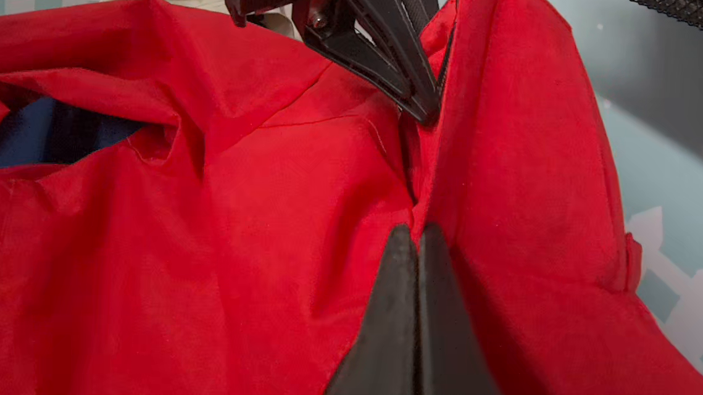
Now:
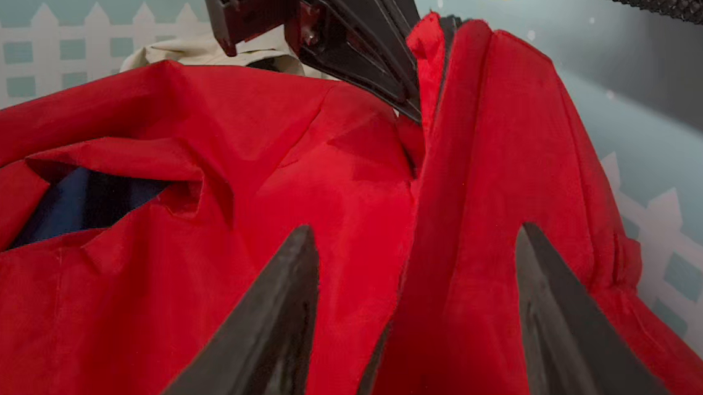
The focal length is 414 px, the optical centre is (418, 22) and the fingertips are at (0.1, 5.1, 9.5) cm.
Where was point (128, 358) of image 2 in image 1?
[77, 307]
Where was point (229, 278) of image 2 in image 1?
[196, 236]
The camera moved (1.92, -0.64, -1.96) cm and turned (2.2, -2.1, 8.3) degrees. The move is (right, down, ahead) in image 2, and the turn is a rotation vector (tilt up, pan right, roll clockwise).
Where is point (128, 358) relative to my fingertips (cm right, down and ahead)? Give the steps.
Match in image 1: (77, 307)
Lens distortion: small, but non-square pixels can throw off triangulation
Depth by eye ≈ 24.5 cm
Right of the camera ≈ -17.2 cm
Down from the camera ≈ 18.6 cm
Offset = (right, down, depth) − fingertips = (-17.2, 18.6, 24.5) − (0.1, 5.1, 9.5) = (-17.3, 13.5, 15.0) cm
Would the fingertips close on that exact spot? no
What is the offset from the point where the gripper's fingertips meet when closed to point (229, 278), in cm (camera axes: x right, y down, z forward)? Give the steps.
Match in image 1: (196, 236)
Lens distortion: small, but non-square pixels can throw off triangulation
Depth by eye ≈ 29.0 cm
Right of the camera ≈ -13.2 cm
Down from the camera ≈ 16.7 cm
Offset = (right, down, depth) − fingertips = (-13.2, 16.7, 29.0) − (0.1, 5.1, 9.5) = (-13.3, 11.6, 19.5) cm
Would the fingertips close on that exact spot? no
